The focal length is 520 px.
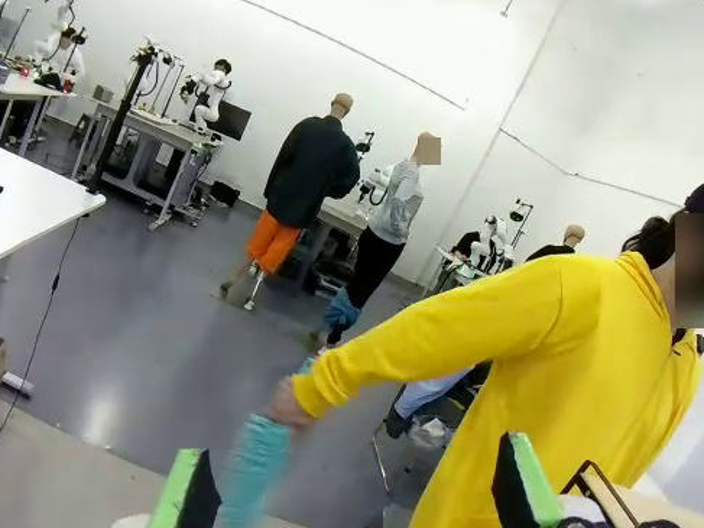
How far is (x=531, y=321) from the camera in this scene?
677 millimetres

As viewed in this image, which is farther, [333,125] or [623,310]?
[333,125]

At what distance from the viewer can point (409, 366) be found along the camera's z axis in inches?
28.07

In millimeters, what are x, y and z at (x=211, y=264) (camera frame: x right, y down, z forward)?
(-1146, -6, 4187)

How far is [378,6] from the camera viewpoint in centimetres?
543.7

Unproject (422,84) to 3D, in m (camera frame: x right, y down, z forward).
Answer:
(0.820, -2.037, 5.697)

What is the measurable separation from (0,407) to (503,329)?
1877 mm

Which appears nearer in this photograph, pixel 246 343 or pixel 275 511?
pixel 275 511

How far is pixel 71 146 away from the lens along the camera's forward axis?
4992 millimetres

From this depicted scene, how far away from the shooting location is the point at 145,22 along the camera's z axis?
5429 mm

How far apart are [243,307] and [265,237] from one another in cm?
52.8

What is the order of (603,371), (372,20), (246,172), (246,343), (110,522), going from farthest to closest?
(246,172) > (372,20) > (246,343) > (110,522) > (603,371)

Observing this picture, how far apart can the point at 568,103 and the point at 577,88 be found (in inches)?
8.11

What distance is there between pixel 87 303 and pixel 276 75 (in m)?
3.85

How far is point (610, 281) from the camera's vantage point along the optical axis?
27.12 inches

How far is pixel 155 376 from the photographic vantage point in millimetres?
2424

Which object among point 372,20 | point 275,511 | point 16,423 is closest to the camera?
point 16,423

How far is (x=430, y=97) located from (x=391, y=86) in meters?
0.46

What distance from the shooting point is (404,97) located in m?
5.75

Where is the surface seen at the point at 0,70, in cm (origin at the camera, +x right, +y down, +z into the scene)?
(-224.4, -130.5, 269.6)

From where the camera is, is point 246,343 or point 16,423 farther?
point 246,343

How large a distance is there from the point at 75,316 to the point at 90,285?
41.7cm

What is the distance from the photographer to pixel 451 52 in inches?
219.55
